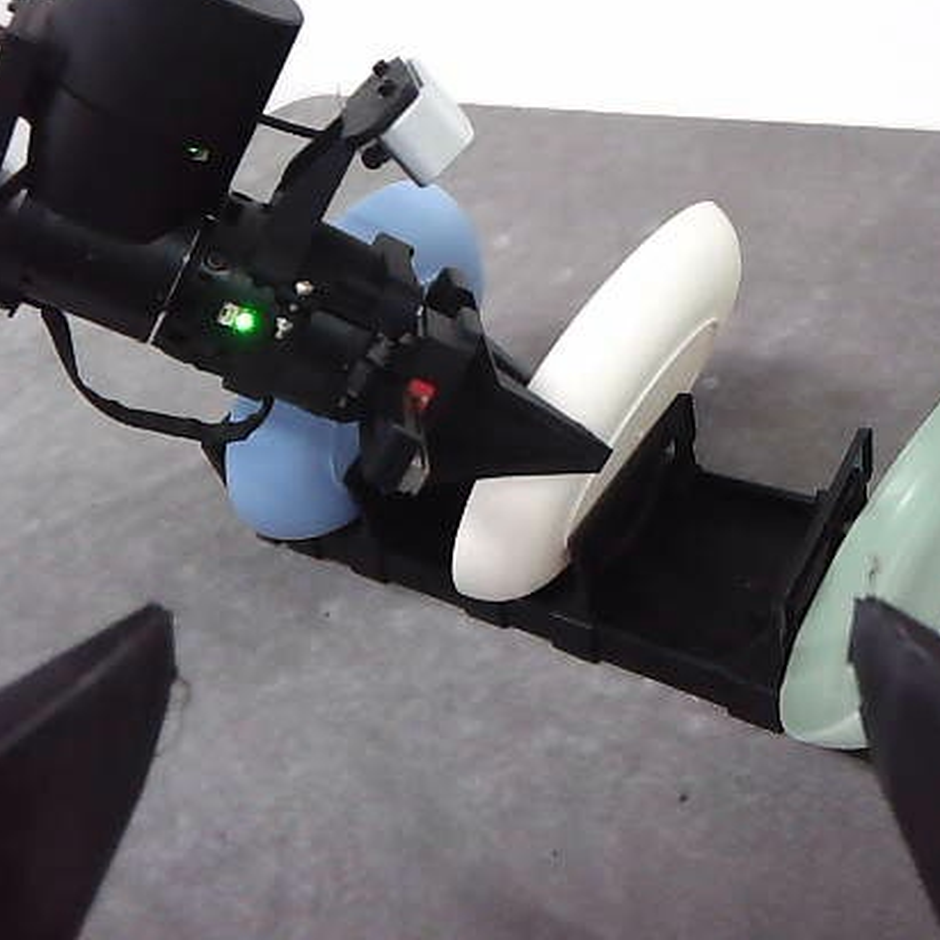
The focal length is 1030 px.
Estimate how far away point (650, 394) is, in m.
0.42
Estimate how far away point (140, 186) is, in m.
0.32
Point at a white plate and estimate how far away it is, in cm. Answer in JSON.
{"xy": [634, 351], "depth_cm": 39.7}
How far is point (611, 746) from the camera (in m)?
0.45
